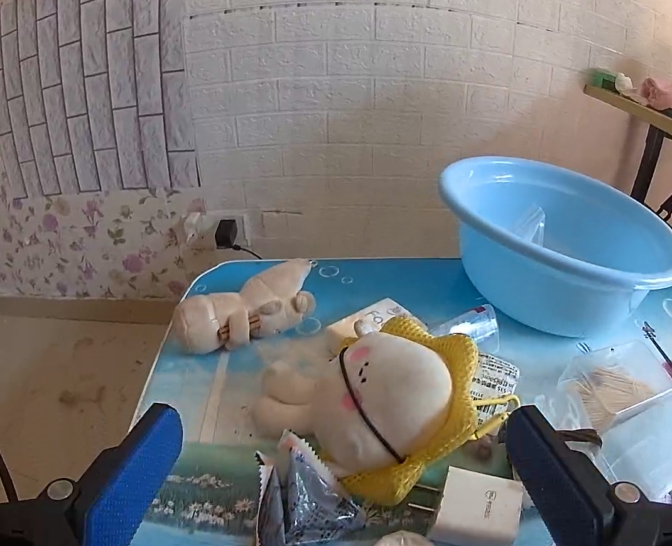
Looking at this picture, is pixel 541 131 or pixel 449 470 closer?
pixel 449 470

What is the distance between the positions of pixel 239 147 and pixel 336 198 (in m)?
0.25

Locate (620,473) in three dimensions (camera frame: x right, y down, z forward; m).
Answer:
(0.164, 0.113, 0.154)

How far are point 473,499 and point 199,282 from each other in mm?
313

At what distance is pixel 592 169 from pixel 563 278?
776mm

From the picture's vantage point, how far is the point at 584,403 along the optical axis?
0.721 feet

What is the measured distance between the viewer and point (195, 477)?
0.20 metres

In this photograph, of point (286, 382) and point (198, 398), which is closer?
point (286, 382)

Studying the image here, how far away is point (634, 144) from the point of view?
0.73 metres

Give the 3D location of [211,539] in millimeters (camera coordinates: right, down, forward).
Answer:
(-69, 143, 165)

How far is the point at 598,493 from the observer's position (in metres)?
0.06

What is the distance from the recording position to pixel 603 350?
0.908ft

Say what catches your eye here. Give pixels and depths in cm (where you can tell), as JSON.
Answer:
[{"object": "white charger", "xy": [475, 507], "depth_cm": 15.7}, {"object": "beige plush", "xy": [240, 310], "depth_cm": 27.3}, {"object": "yellow net", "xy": [461, 381]}, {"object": "light blue basin", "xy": [560, 259], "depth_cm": 22.1}, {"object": "foil packet", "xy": [303, 504], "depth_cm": 16.2}]

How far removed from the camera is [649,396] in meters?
0.21

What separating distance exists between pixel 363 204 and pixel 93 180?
698 millimetres

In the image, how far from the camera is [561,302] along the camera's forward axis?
258 mm

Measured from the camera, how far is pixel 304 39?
0.67 metres

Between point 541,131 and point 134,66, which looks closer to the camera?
point 134,66
